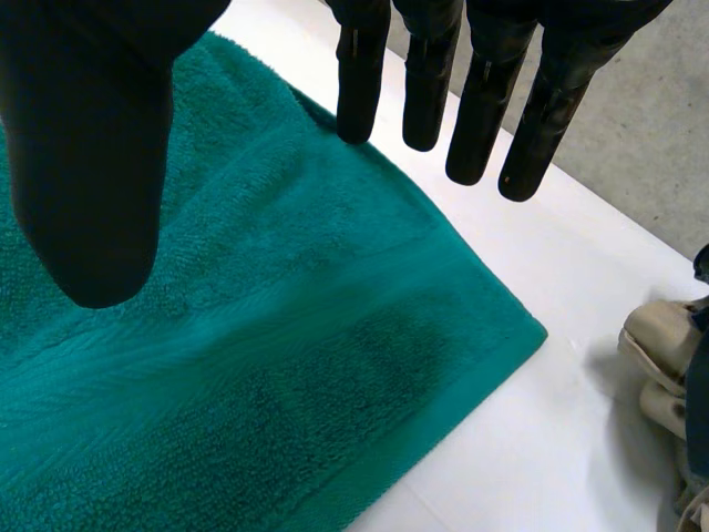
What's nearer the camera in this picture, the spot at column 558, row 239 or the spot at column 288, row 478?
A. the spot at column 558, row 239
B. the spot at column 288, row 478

B

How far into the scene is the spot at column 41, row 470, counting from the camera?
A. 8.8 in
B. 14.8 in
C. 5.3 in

C

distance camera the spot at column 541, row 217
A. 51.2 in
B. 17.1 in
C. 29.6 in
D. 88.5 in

B

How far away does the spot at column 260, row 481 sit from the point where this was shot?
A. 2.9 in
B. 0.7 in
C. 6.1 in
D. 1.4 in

C

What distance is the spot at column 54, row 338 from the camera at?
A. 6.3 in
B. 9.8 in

A

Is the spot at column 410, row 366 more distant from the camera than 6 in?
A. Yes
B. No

A

